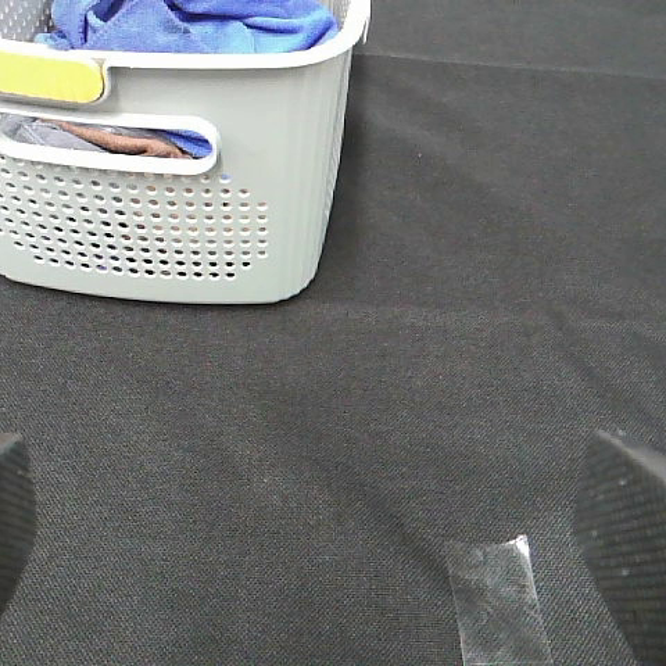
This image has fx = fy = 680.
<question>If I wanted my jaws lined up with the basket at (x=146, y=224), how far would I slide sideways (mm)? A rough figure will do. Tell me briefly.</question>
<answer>Roughly 91 mm to the left for the basket at (x=146, y=224).</answer>
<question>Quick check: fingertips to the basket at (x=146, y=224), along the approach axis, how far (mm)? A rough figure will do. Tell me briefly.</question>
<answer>Around 291 mm forward.</answer>
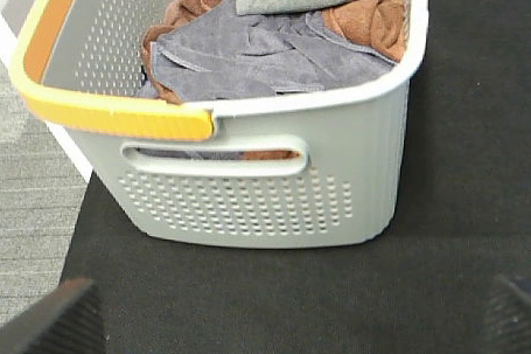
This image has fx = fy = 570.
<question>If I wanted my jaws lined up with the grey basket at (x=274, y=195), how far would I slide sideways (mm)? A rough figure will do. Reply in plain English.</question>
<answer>Roughly 10 mm to the left for the grey basket at (x=274, y=195).</answer>
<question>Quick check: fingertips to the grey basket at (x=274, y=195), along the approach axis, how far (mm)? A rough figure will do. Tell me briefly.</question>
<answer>Around 268 mm forward.</answer>
